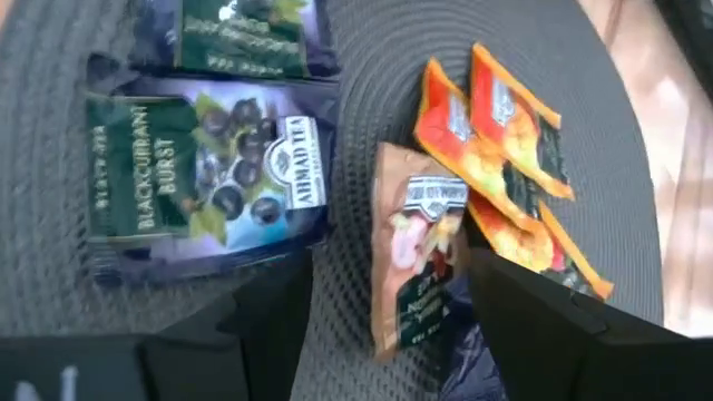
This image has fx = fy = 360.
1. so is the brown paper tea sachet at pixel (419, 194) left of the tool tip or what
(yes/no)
No.
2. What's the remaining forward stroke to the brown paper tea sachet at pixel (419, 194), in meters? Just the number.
0.026
